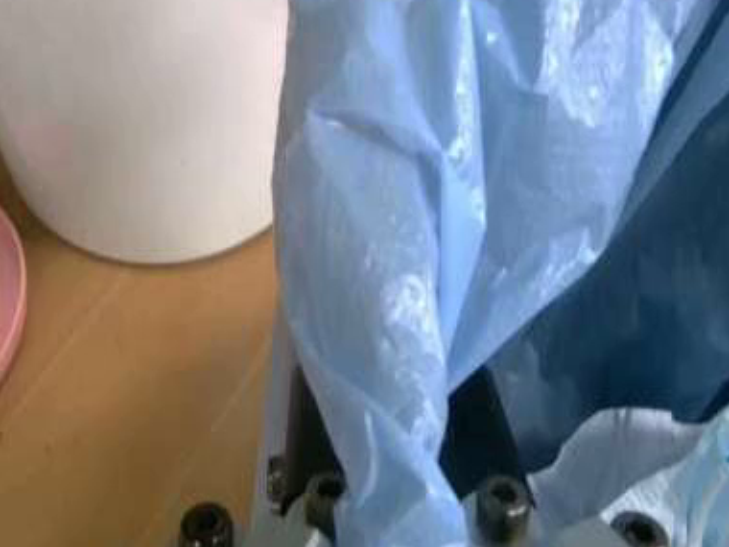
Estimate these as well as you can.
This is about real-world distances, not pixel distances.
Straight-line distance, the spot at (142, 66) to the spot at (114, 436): 22.2 cm.
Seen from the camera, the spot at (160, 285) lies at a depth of 56.4 cm.
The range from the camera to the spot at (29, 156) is 51.0 cm.
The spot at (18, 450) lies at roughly 47.7 cm from the camera.
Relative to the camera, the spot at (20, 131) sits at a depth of 49.7 cm.
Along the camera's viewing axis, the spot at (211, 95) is 47.1 cm out.
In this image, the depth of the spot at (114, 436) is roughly 49.3 cm.
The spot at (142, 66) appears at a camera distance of 43.7 cm.
